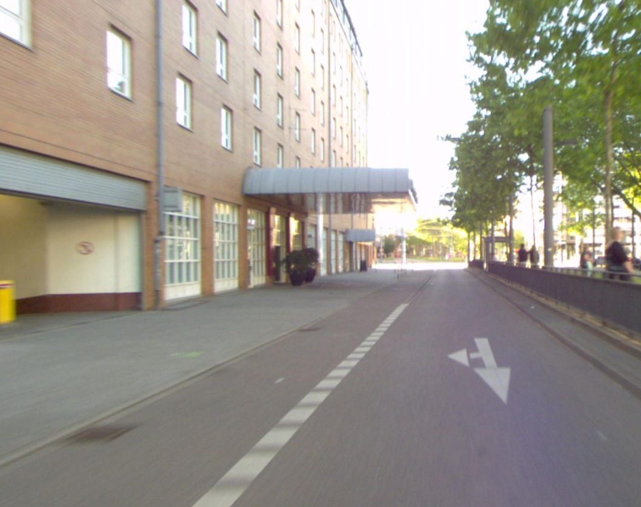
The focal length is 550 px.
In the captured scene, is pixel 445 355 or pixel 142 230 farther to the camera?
pixel 142 230

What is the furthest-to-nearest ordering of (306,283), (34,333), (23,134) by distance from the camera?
1. (306,283)
2. (34,333)
3. (23,134)

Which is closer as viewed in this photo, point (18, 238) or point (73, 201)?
point (73, 201)

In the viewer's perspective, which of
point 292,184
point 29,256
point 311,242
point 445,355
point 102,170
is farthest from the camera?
point 311,242

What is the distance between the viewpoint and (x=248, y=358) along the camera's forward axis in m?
10.4

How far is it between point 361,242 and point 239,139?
1531 inches

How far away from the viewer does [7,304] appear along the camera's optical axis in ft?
48.1

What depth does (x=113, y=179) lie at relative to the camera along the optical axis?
16.7 metres

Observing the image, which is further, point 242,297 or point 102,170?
point 242,297

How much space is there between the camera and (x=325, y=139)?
43389mm

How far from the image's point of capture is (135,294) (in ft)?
60.5

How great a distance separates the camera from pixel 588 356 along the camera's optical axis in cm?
758

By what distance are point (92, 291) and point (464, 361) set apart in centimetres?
1289

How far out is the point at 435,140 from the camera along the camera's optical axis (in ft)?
67.9

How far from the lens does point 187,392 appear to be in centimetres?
799

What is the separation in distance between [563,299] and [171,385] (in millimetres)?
8317

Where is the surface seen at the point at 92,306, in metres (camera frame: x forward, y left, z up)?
(18.08, 6.26, -1.56)

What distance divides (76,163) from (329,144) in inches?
1218

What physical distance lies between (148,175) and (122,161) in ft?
4.65

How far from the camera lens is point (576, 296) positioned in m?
10.3

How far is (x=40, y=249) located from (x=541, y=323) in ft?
46.0

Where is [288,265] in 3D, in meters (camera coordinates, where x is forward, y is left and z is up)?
(33.40, 1.43, -0.74)

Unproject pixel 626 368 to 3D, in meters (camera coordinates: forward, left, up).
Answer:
(6.50, -4.03, -1.52)
